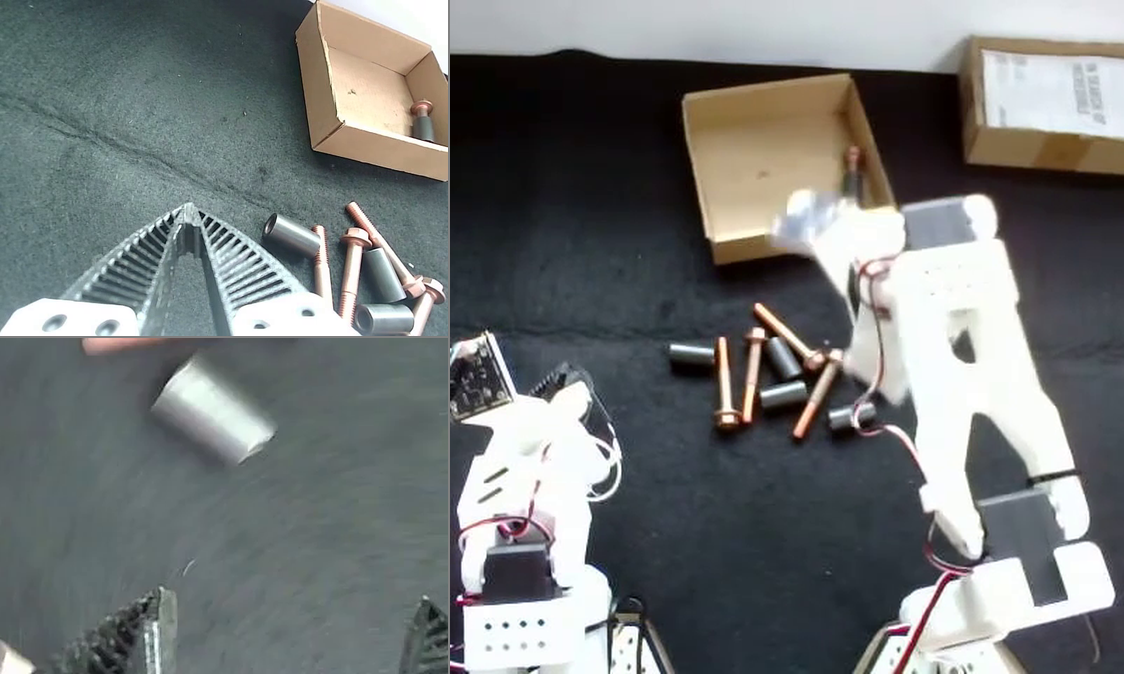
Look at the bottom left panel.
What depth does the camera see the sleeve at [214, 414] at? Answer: 19.4 cm.
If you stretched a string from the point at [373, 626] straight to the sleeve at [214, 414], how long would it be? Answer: 11.3 cm.
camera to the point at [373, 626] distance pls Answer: 23.9 cm.
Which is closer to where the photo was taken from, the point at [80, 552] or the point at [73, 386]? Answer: The point at [73, 386].
